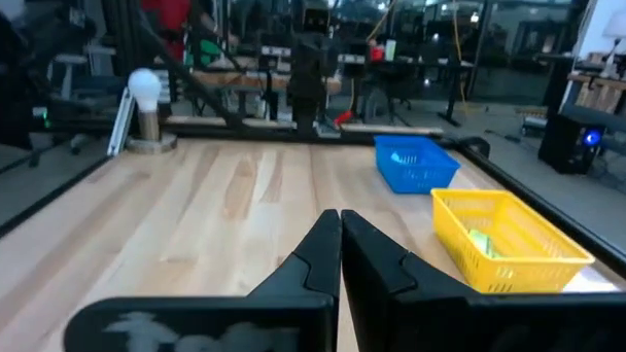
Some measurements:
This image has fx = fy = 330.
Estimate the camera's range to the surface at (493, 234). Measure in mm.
Estimated at 454mm.

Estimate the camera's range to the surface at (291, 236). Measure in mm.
Estimated at 427mm.

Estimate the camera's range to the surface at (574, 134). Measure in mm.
Estimated at 2856mm.

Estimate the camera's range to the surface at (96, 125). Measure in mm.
Estimated at 739mm.

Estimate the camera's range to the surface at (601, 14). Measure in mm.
Estimated at 3535mm.

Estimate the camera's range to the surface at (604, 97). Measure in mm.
Estimated at 3063mm.

